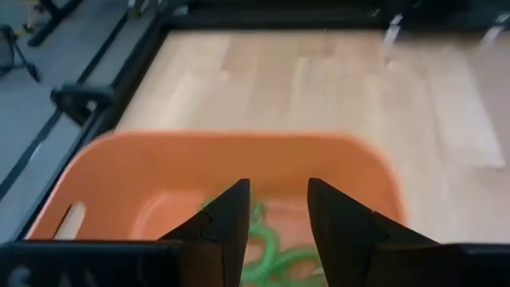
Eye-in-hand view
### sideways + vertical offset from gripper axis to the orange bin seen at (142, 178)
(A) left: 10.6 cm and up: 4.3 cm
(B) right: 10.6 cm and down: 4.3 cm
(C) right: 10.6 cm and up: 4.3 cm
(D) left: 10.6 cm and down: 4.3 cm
D

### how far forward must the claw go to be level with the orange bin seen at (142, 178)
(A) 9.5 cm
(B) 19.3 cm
A

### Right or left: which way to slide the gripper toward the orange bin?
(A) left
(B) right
A

